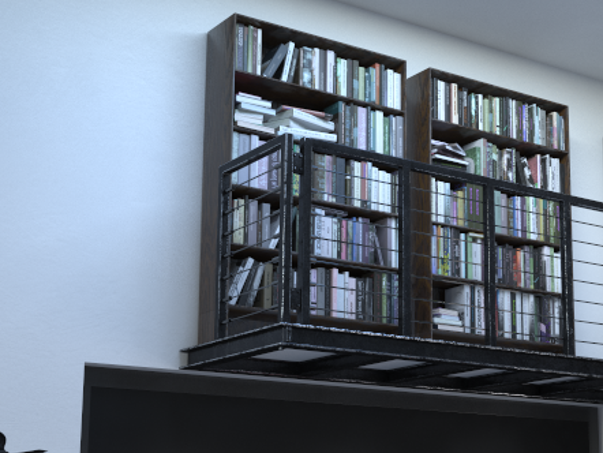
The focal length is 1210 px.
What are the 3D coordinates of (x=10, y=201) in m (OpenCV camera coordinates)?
(-1.28, -0.11, 5.53)

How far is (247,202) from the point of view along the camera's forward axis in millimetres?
5494

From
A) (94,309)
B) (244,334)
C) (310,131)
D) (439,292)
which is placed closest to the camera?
(244,334)

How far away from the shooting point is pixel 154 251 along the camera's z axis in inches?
230

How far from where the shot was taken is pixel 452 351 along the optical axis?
216 inches

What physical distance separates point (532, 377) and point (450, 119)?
151 centimetres

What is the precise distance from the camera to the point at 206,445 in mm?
5899

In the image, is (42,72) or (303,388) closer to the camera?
(42,72)

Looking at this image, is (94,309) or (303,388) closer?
(94,309)

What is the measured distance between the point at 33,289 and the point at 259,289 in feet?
3.43

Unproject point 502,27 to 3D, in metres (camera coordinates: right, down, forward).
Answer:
(1.16, -1.15, 6.99)

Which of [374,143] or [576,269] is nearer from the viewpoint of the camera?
[374,143]

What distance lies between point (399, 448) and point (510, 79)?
2.37m

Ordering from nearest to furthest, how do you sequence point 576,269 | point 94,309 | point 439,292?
point 94,309
point 439,292
point 576,269

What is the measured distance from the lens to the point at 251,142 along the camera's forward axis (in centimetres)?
592

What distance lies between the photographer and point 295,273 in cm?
592

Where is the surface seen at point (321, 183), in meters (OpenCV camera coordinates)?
(0.10, -0.21, 6.10)

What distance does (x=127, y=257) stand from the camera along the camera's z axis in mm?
5762

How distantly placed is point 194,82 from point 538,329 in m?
2.32

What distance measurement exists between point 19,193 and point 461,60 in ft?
9.27

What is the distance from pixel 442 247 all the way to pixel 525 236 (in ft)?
1.99

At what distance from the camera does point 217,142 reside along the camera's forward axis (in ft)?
19.6

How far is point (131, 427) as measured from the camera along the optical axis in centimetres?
572
